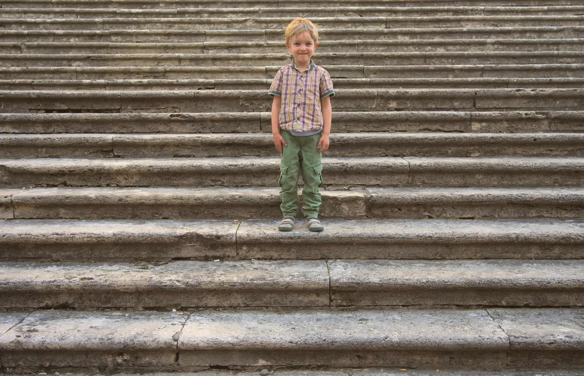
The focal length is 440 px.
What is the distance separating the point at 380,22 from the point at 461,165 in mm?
3322

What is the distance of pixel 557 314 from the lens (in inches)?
107

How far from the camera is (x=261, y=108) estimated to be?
4.69 m

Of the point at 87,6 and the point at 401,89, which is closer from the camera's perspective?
the point at 401,89

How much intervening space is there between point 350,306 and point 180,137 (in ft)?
7.32

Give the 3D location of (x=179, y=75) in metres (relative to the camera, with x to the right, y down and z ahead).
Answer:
(-1.37, -1.37, 5.40)

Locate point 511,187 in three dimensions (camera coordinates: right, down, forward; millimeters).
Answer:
(1822, -6, 3664)

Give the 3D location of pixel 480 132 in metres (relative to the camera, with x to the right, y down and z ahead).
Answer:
(1.85, -0.54, 4.33)

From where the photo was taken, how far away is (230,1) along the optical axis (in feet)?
21.7

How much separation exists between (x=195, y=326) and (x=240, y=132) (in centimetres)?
225

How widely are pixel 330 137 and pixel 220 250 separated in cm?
156

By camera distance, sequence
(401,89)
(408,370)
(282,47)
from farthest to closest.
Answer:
(282,47) → (401,89) → (408,370)

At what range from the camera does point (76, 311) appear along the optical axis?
2.79 m

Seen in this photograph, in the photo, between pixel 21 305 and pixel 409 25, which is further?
pixel 409 25

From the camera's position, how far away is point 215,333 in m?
2.52

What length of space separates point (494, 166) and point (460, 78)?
174 centimetres

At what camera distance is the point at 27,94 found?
4.59 meters

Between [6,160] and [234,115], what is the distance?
2.08m

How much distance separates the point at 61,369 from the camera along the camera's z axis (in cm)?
249

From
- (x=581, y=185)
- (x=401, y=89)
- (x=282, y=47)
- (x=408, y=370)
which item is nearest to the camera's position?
(x=408, y=370)

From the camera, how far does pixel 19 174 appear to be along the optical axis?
12.2ft

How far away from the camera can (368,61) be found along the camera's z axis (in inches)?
219

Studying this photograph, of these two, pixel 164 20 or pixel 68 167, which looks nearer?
pixel 68 167
